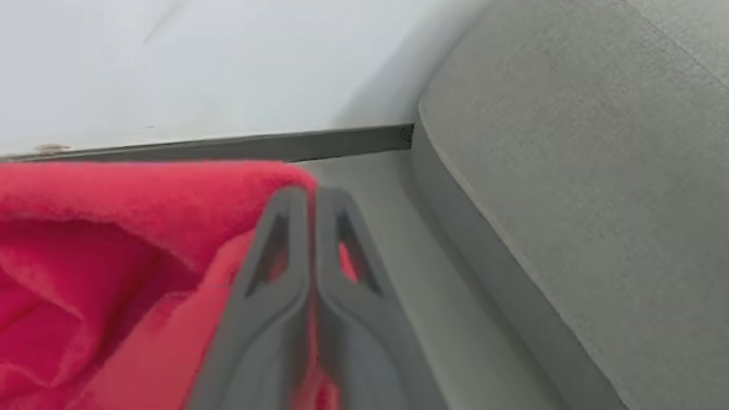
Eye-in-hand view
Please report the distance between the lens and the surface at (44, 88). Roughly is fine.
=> In this image, the depth of the surface at (44, 88) is roughly 0.41 meters.
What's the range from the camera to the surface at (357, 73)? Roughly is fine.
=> The surface at (357, 73) sits 0.59 meters from the camera.
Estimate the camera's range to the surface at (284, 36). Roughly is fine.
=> The surface at (284, 36) sits 0.49 meters from the camera.
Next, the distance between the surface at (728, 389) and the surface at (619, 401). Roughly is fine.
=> Straight-line distance, the surface at (728, 389) to the surface at (619, 401): 0.09 meters.
